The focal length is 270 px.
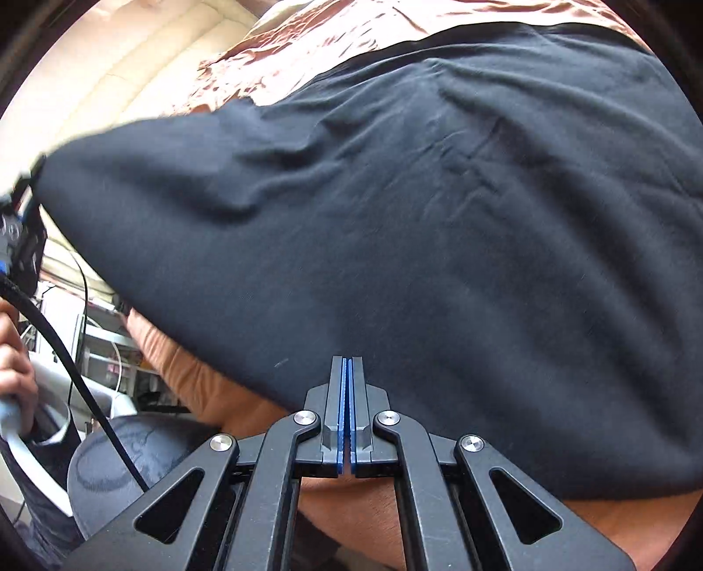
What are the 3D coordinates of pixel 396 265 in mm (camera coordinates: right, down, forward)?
(29, -18, 170)

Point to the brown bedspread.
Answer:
(211, 387)

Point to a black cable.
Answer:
(66, 365)

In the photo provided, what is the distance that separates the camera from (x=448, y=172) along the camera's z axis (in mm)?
179

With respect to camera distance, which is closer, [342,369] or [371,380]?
[342,369]

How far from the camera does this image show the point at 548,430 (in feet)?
0.336

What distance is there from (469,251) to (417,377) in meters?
0.083

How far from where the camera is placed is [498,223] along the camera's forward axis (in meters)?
0.155

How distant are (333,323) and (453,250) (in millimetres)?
86

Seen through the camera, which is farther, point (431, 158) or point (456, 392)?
point (431, 158)

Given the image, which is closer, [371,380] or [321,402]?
[321,402]

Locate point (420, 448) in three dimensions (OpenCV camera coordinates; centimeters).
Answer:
(1.9, 4.0, 6.4)

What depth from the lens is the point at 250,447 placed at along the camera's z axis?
0.223ft

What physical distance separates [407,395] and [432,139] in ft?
0.611

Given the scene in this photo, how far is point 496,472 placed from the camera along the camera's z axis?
0.178 ft

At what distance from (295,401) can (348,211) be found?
0.127 m

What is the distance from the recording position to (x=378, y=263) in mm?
172

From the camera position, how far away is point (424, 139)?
0.624 feet

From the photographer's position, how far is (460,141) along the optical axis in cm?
18.1
